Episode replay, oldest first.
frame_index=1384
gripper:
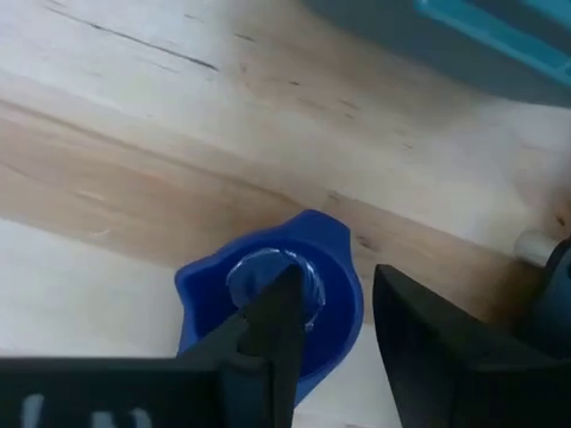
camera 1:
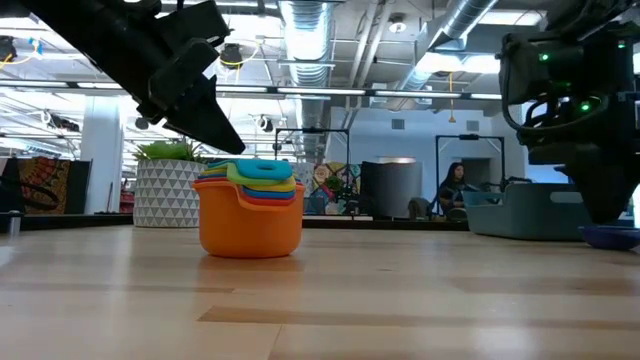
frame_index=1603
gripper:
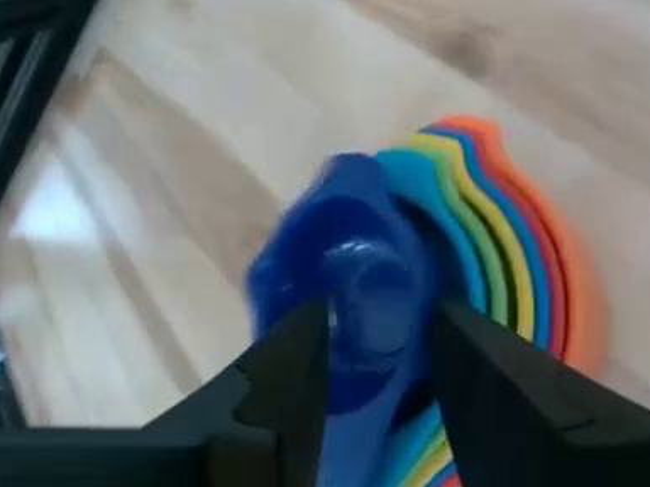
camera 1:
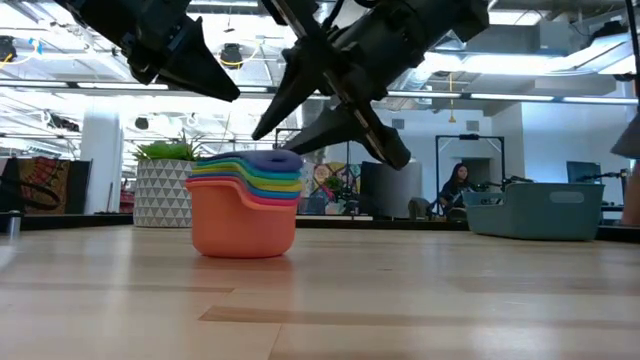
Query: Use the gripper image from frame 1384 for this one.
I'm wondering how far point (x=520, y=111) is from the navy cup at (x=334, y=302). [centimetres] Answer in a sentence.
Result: The Euclidean distance from the navy cup at (x=334, y=302) to point (x=520, y=111) measures 10.0 centimetres.
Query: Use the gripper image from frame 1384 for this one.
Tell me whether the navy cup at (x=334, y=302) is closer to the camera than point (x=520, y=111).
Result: yes
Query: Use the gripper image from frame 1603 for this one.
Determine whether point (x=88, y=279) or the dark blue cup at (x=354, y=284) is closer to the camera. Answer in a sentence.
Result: In the depth comparison of point (x=88, y=279) and the dark blue cup at (x=354, y=284), the closer one is the dark blue cup at (x=354, y=284).
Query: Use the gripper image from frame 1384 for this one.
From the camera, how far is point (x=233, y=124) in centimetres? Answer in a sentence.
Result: Point (x=233, y=124) has a depth from the camera of 12.7 centimetres.
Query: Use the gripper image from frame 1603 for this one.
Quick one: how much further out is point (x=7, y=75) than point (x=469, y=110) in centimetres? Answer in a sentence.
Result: Along the depth axis, point (x=7, y=75) lies beyond point (x=469, y=110) by 21.0 centimetres.
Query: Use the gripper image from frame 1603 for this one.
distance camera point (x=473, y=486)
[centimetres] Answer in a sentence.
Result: Point (x=473, y=486) lies at roughly 8.3 centimetres from the camera.
